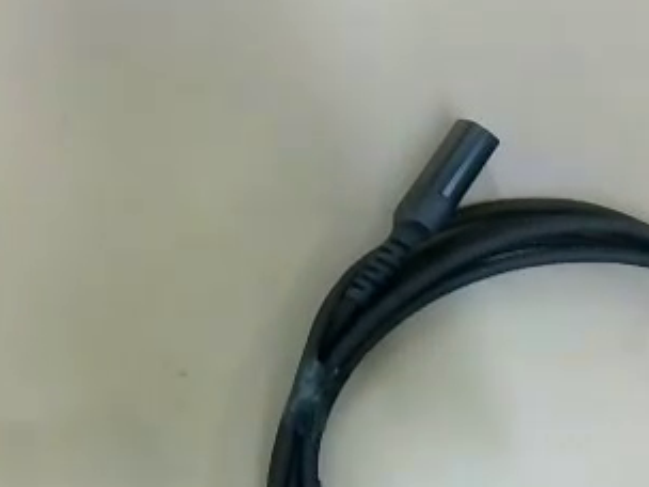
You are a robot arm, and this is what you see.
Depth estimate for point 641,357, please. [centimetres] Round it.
22 cm
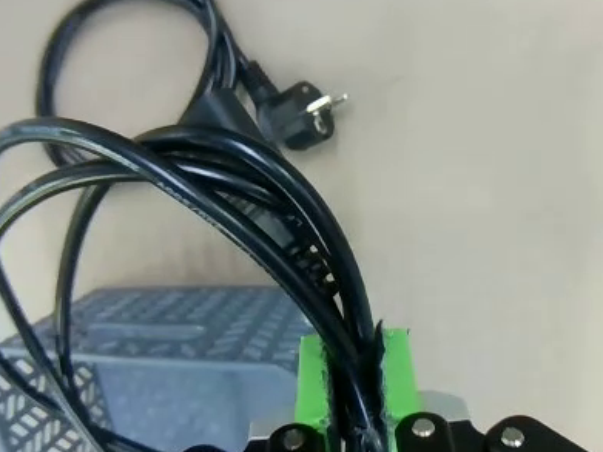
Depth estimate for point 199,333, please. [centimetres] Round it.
30 cm
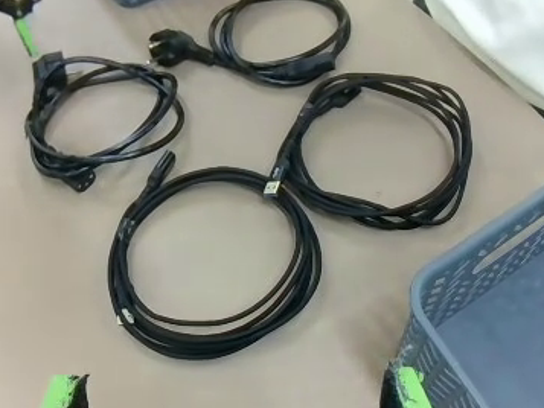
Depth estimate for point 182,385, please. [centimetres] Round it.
38 cm
